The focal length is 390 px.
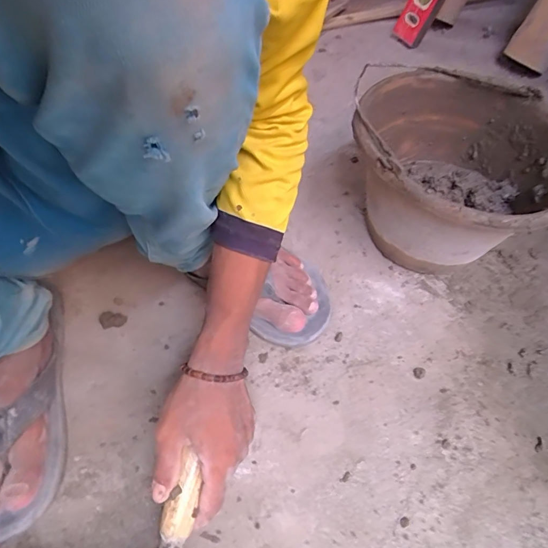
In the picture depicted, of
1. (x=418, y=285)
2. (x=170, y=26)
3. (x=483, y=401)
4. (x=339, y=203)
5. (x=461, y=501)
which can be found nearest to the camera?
(x=170, y=26)

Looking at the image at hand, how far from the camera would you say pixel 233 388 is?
34.3 cm

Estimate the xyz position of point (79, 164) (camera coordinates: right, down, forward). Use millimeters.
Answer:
(-103, -58, 216)

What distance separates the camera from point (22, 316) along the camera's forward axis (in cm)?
38.3

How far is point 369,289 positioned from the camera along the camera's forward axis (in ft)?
1.636

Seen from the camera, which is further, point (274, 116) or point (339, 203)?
point (339, 203)

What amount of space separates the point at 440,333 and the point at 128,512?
379mm

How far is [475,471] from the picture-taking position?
1.236 ft

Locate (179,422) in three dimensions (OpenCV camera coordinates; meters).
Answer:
(-0.078, 0.123, 0.328)

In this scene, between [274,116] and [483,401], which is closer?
[274,116]

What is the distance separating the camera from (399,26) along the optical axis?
2.636 ft

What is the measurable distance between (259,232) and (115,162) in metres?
0.153

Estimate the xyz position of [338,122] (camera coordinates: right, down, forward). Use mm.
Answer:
(117, -270, 708)

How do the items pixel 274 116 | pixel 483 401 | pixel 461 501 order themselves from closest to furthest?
1. pixel 274 116
2. pixel 461 501
3. pixel 483 401

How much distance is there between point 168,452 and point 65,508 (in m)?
0.140

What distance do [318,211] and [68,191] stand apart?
36.4 cm

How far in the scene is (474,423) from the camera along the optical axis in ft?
1.321

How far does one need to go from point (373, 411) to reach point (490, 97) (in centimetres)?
39.4

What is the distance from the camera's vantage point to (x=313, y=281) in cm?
47.8

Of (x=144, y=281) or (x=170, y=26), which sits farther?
(x=144, y=281)

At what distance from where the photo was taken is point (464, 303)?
482 mm

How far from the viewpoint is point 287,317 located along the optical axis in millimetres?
453

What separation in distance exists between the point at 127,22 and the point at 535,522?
0.481m
